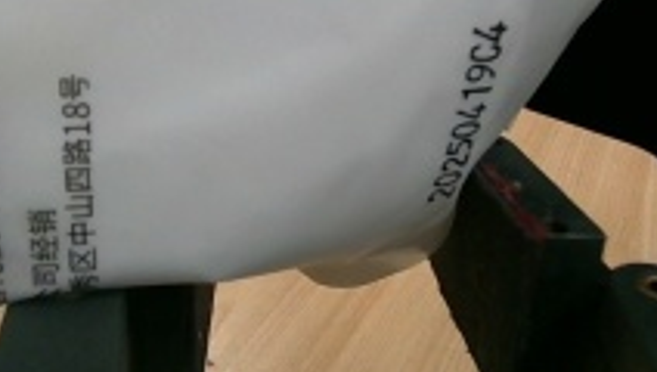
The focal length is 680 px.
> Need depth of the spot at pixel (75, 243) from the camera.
Roughly 6.6 centimetres.
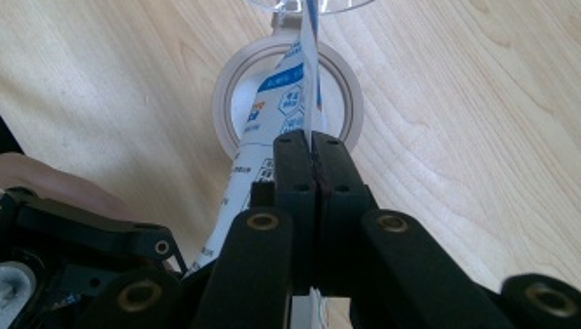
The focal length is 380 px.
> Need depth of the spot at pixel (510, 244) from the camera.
Roughly 30.9 centimetres.
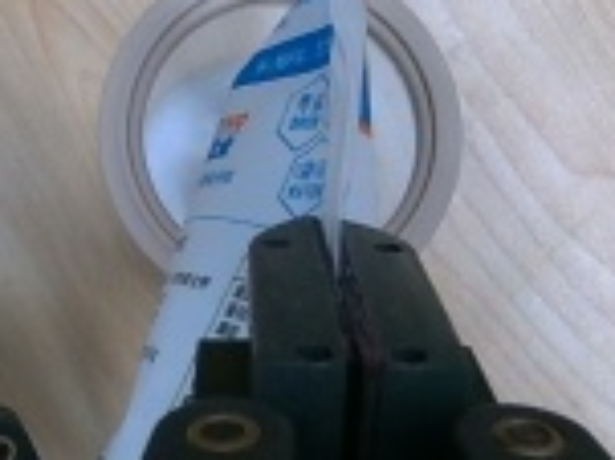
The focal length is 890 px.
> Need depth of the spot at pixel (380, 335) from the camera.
Roughly 8.7 centimetres.
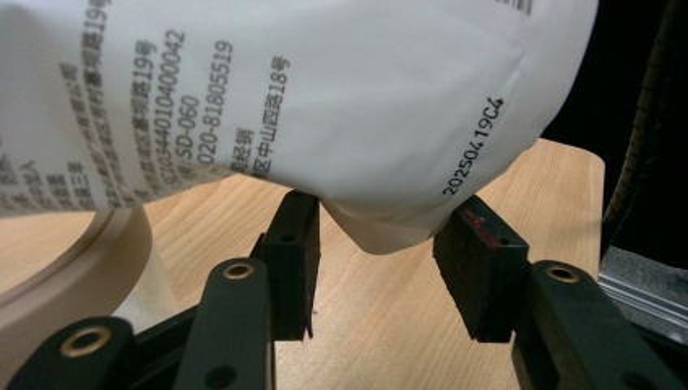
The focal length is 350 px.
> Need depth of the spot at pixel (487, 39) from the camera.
Roughly 6.1 centimetres.
